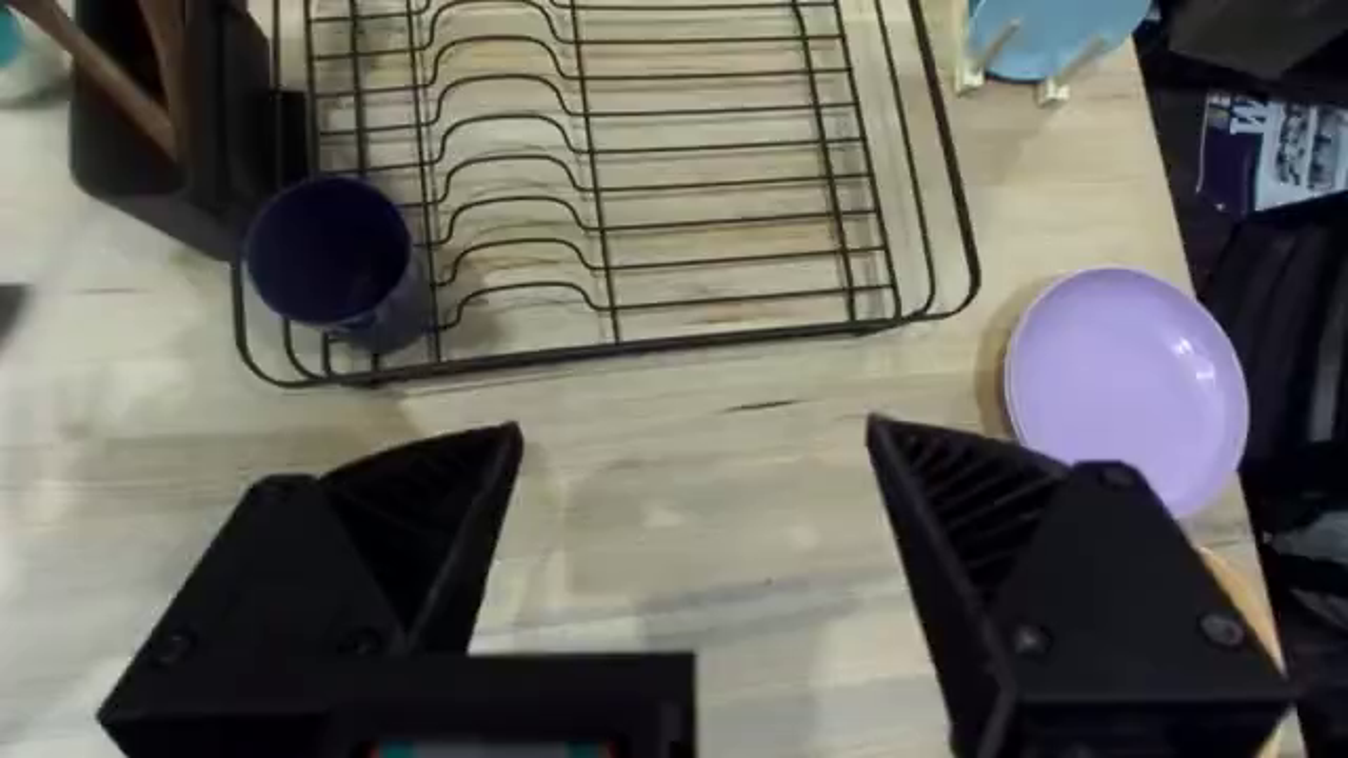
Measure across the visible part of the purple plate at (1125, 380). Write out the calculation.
Physical span ≈ 17.3 cm
Opposite edges: (1019, 327), (1245, 434)
Span in the image = √((1245 − 1019)² + (434 − 327)²) = 250 px
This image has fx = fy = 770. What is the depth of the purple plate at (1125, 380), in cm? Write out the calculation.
Depth = focal length × physical span / span in the image = 770 × 17.3 / 250 = 53.3 cm
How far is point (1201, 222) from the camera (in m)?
1.295
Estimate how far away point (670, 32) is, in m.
0.557
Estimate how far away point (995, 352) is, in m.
0.541
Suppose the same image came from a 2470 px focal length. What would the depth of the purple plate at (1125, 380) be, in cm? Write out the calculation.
Depth = focal length × physical span / span in the image = 2470 × 17.3 / 250 = 170.9 cm
